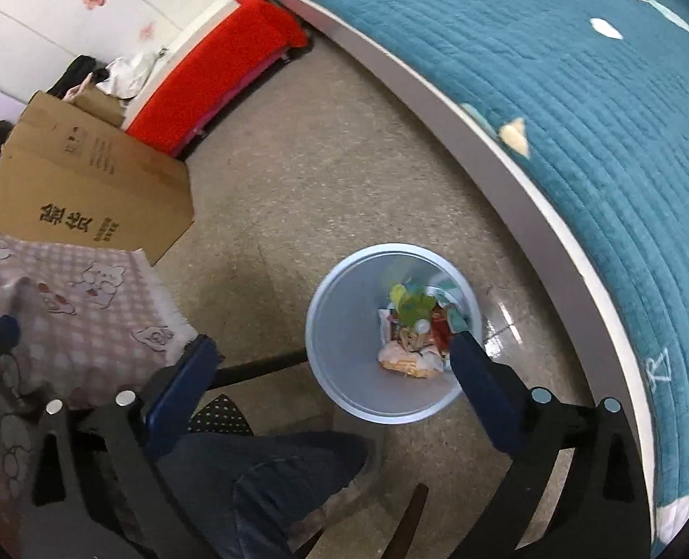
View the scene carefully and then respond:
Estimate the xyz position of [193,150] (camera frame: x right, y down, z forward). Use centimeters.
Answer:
(-70.5, -58.9, 113.7)

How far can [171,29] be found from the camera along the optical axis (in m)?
0.761

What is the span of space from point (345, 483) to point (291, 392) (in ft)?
1.141

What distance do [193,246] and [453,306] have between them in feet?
3.043

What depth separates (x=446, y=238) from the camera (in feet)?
2.031

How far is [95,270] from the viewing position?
34.3 centimetres

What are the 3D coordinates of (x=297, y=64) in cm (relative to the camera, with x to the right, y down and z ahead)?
(-18.2, -85.2, 92.9)

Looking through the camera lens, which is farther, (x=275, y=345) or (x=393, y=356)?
(x=275, y=345)

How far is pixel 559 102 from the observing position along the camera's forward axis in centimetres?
16.3

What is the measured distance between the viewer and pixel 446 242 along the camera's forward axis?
61.8 centimetres

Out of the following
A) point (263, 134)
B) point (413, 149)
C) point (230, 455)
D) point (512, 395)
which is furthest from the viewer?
point (263, 134)

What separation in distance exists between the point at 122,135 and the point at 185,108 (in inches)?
11.24

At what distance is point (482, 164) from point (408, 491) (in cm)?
69.9

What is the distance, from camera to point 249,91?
102.8 centimetres

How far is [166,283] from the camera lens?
3.480 ft

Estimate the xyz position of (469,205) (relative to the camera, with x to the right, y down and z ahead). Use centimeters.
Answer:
(28.2, -16.2, 60.3)

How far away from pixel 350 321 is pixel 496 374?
455 millimetres

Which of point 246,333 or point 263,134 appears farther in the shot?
point 263,134

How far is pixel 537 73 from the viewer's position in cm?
17.2

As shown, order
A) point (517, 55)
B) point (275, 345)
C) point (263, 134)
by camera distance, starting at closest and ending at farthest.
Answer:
point (517, 55), point (275, 345), point (263, 134)

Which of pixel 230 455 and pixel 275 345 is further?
pixel 275 345

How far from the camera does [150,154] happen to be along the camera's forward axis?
92.2 cm

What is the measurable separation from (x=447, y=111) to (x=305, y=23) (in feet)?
3.692
